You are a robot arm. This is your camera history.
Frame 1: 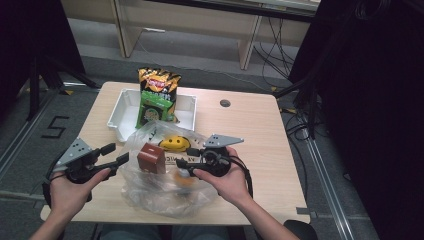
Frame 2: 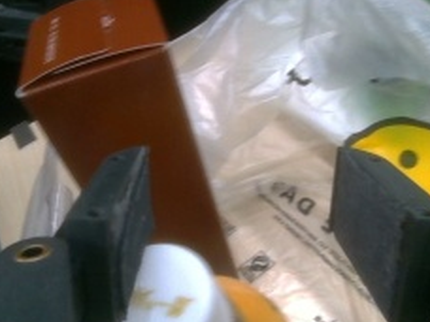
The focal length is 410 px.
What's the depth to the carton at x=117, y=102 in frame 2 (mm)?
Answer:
about 129 mm
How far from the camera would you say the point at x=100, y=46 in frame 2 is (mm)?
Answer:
about 124 mm
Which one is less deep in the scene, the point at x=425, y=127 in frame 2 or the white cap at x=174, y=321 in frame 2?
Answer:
the white cap at x=174, y=321 in frame 2
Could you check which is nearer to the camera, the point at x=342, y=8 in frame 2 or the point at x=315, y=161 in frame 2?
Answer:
the point at x=342, y=8 in frame 2
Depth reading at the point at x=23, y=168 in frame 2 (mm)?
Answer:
about 401 mm
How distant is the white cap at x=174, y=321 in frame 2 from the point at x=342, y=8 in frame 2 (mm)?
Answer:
about 145 mm
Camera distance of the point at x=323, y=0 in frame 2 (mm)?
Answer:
about 180 mm
